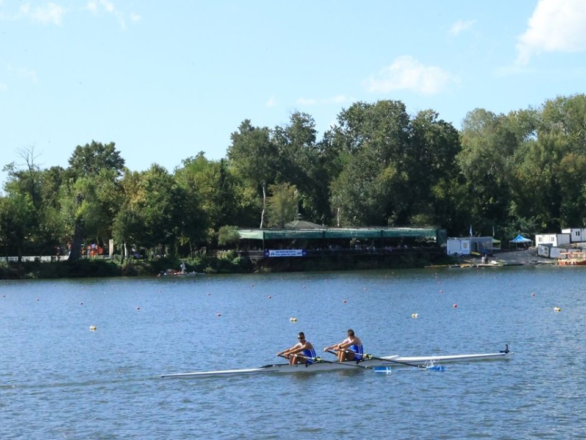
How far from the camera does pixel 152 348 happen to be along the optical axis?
36.0 meters

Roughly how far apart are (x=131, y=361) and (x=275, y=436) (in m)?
12.3

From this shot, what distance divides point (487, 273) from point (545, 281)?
12616mm

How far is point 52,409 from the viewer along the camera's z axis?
83.1 feet

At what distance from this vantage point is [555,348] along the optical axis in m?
32.9

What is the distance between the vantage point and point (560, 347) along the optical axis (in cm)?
3313

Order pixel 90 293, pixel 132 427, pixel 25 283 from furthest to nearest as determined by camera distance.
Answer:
pixel 25 283
pixel 90 293
pixel 132 427

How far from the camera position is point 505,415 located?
75.3ft

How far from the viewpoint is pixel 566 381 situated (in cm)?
2676

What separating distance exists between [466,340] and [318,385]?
33.4 feet

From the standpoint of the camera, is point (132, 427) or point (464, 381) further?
point (464, 381)

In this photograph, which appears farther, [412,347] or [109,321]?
[109,321]

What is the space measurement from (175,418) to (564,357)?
14.4 metres

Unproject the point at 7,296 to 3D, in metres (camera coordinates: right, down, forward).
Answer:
(-20.07, 5.38, 63.59)

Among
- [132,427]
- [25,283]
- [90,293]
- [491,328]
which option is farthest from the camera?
[25,283]

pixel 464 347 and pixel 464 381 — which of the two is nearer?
pixel 464 381

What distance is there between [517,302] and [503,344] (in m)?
17.1

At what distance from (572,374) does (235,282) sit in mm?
48559

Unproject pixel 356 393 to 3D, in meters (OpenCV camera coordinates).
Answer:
(1.84, 5.06, 26.30)

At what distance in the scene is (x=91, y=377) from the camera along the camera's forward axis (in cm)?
2992

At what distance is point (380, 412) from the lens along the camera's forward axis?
23.9m

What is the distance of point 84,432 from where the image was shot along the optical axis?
22.7 metres

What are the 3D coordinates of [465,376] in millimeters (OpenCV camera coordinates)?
(5376, 4882, 28110)
